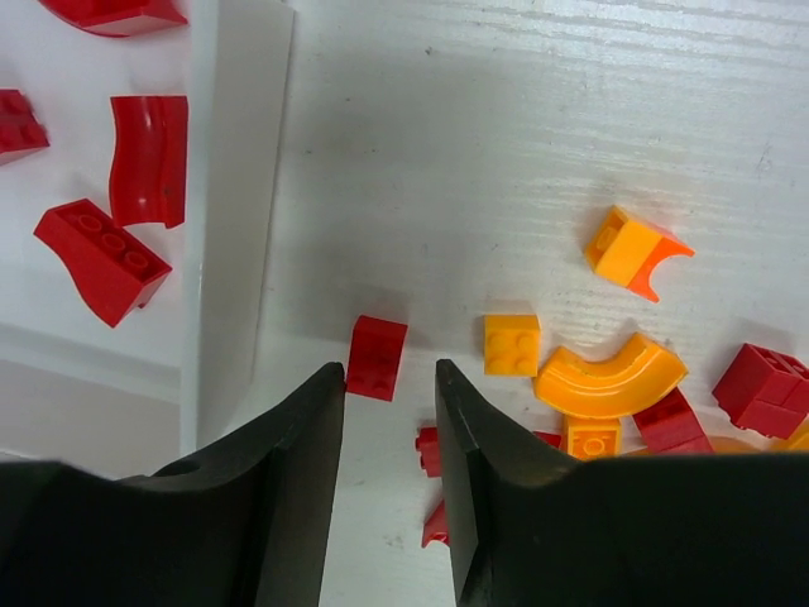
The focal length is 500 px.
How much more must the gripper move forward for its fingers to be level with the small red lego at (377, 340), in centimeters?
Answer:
approx. 0.8cm
